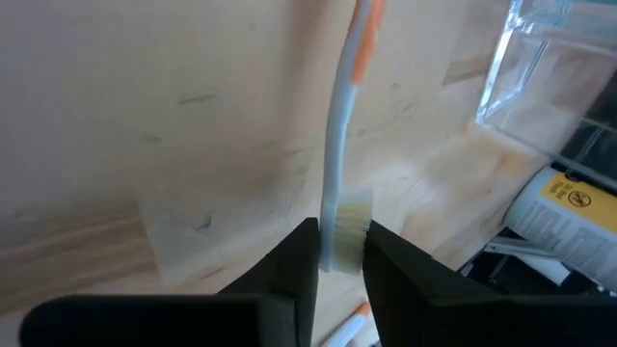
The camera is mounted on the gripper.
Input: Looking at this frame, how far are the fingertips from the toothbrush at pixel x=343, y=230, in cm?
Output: 1.5
